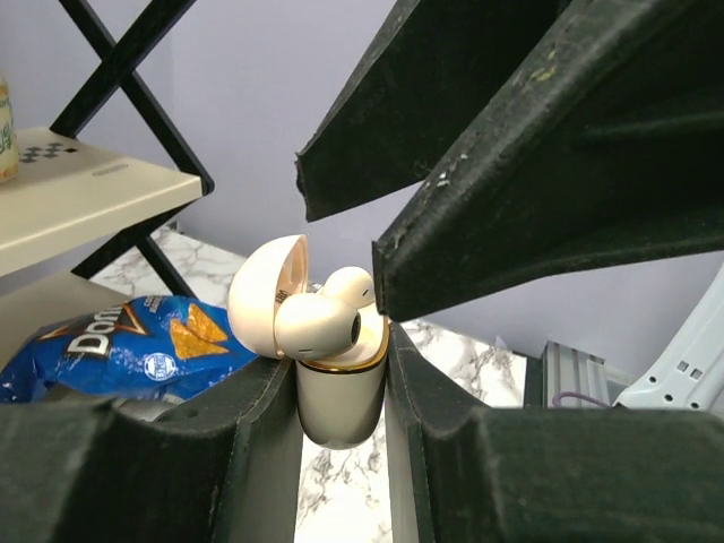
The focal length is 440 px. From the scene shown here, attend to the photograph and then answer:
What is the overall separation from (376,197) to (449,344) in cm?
62.6

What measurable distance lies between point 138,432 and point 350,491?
462mm

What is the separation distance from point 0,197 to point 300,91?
43.7cm

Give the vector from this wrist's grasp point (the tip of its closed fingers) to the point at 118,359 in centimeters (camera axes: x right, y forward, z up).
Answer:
(-23.4, 27.8, -6.1)

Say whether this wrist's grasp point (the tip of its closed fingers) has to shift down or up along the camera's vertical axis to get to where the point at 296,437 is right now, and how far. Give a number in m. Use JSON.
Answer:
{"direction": "down", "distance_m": 0.025}

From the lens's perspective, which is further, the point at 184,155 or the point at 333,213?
the point at 184,155

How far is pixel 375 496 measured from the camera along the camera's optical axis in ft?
1.49

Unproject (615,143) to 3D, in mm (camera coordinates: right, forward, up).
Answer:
(36, 63, 19)

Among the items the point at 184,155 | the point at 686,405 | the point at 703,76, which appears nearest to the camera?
the point at 703,76

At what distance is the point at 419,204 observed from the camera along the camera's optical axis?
6.2 centimetres

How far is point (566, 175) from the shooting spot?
0.204ft

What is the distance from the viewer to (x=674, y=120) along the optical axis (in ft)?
0.20

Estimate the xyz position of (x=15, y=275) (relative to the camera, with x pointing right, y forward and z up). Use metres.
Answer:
(-0.474, 0.593, 0.002)

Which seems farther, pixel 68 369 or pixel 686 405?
pixel 68 369

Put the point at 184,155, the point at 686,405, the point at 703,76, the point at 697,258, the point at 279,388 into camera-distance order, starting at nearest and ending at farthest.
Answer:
the point at 703,76
the point at 279,388
the point at 686,405
the point at 184,155
the point at 697,258

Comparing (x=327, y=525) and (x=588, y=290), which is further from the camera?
(x=588, y=290)

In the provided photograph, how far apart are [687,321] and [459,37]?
389 mm

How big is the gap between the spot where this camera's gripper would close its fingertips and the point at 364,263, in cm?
63.4

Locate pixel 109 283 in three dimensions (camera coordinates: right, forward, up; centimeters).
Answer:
(-39.3, 67.5, -1.0)

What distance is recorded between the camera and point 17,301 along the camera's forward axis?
568 mm

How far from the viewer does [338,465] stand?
478 mm

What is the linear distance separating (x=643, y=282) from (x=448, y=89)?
68.5cm

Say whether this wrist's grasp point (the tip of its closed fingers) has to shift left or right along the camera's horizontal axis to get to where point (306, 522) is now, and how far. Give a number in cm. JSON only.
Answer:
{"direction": "left", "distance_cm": 5.0}

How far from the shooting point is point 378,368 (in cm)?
10.3

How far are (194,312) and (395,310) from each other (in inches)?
20.33

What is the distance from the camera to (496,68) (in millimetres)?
92

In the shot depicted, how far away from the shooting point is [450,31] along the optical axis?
8.3 centimetres
